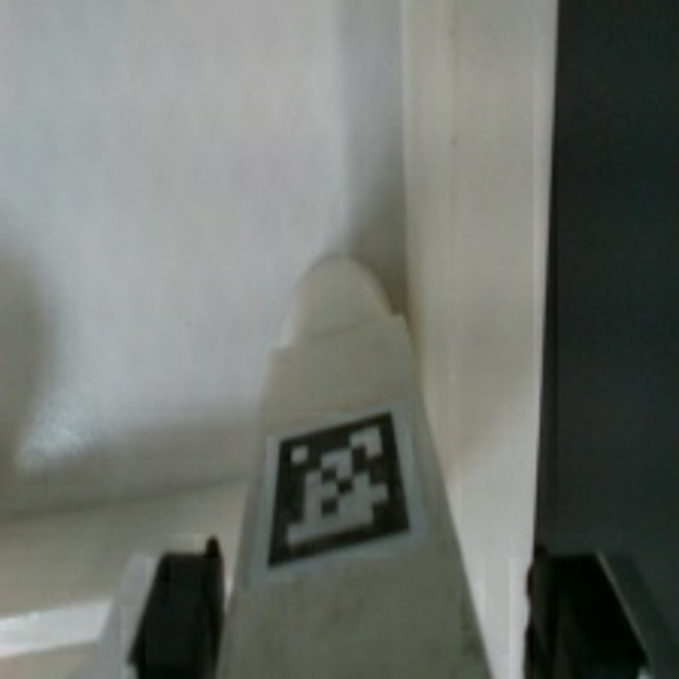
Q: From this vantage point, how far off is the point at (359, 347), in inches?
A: About 4.1 inches
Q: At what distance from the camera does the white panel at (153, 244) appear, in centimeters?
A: About 12.8 centimeters
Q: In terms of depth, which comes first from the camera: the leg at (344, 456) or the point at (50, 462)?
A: The leg at (344, 456)
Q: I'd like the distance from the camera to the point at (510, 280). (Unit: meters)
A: About 0.106 meters
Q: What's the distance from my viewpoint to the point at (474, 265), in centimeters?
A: About 10.5 centimeters
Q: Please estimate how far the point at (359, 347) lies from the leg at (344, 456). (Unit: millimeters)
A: About 25 millimeters
